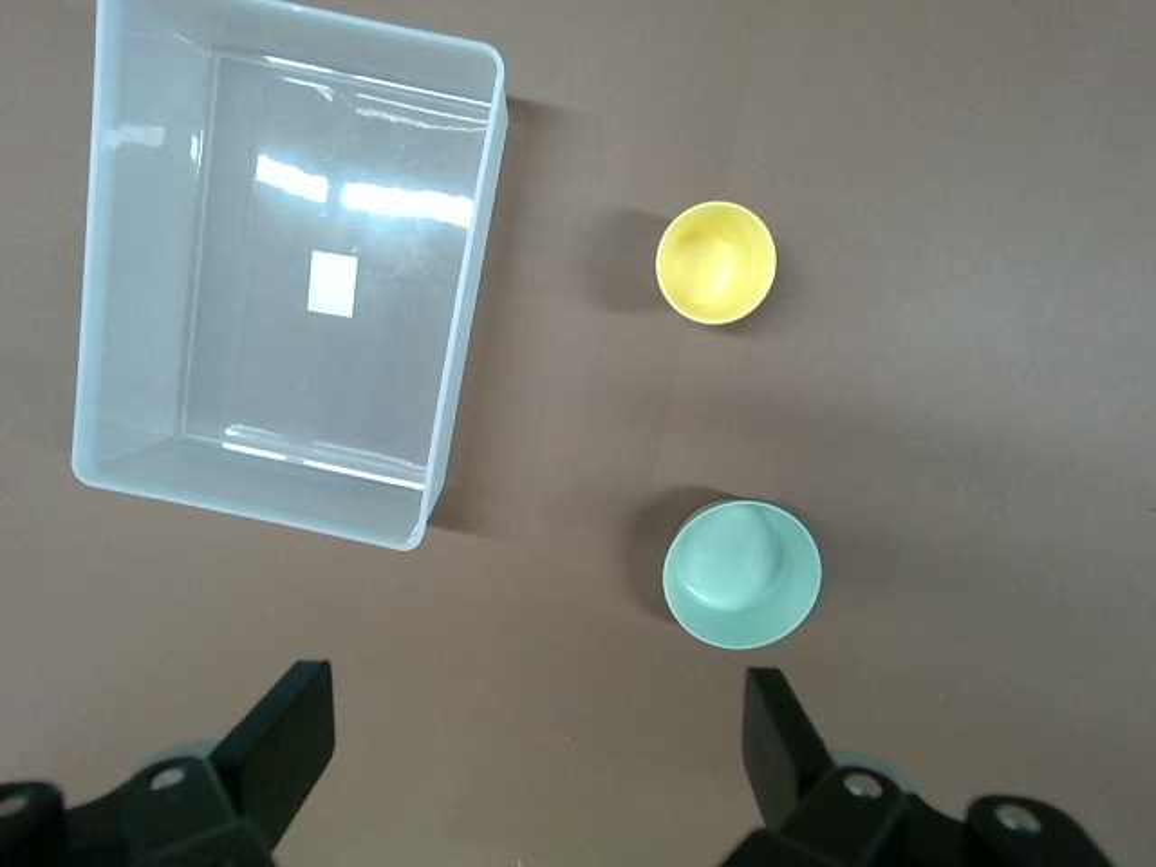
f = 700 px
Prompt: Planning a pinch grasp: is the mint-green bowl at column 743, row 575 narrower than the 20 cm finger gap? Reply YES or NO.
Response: YES

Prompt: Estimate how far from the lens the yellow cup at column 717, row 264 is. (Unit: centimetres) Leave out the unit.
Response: 52.5

